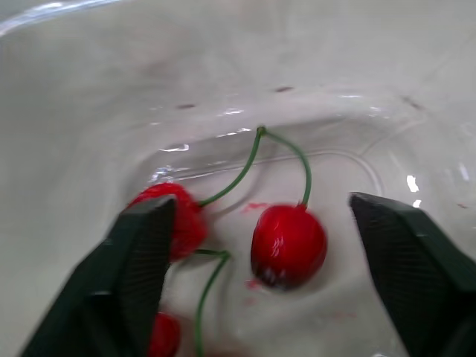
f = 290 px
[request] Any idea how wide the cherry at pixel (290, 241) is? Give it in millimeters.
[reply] approximately 25 millimeters
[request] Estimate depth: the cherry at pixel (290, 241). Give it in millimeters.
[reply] approximately 92 millimeters
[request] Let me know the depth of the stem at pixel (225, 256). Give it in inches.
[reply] approximately 4.7 inches
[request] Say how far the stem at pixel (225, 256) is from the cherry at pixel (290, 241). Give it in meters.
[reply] approximately 0.036 meters
